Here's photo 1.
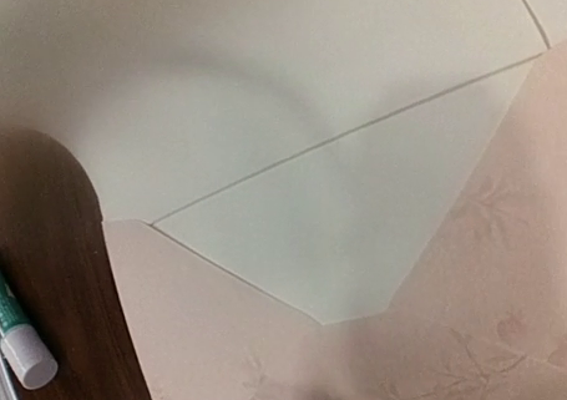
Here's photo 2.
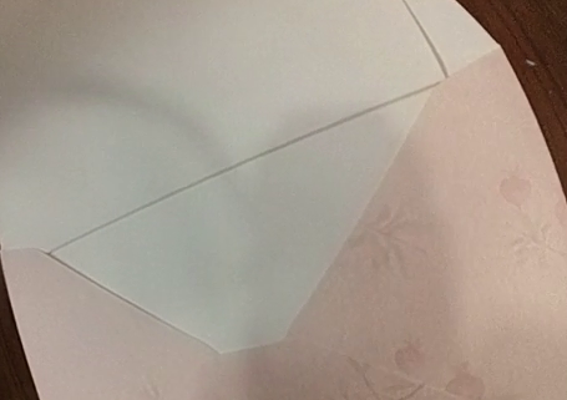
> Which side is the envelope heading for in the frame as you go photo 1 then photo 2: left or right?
Left
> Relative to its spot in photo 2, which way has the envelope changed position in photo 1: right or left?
Right
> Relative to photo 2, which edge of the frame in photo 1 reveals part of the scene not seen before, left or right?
Left
